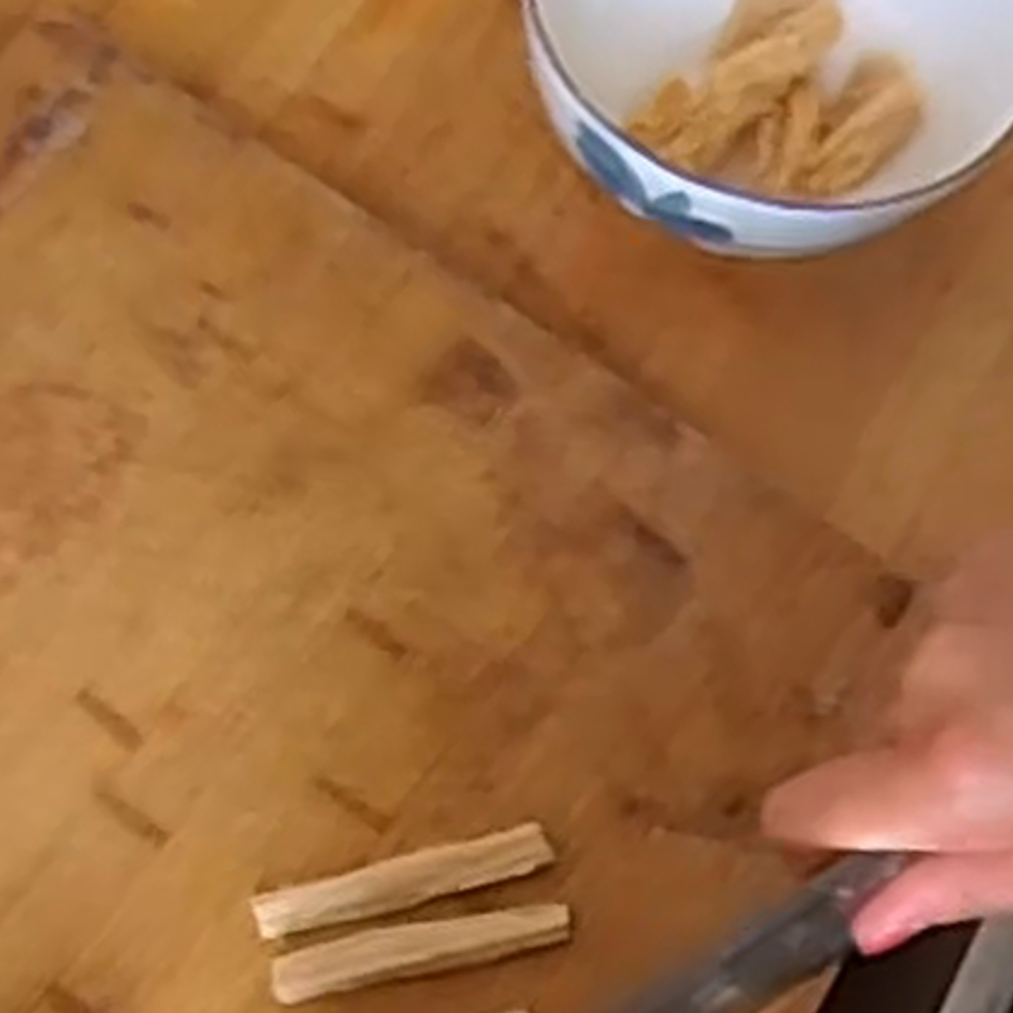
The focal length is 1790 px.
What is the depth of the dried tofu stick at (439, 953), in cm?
44.3
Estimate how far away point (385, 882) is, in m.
0.445
